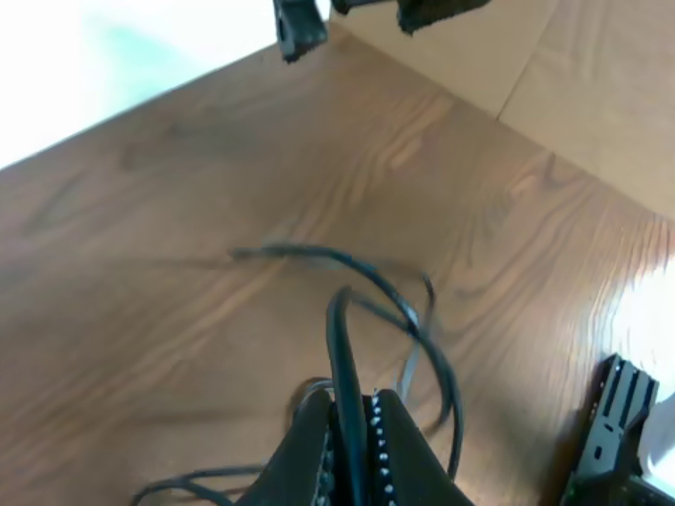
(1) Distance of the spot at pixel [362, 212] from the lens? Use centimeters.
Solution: roughly 64.7 cm
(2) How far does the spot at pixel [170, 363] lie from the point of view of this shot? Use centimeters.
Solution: roughly 47.3 cm
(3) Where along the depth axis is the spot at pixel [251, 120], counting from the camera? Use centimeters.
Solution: roughly 71.9 cm
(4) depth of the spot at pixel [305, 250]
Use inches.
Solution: roughly 23.2 in
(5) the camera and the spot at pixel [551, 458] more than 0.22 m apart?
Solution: yes
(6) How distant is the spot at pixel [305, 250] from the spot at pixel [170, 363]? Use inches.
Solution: roughly 8.3 in
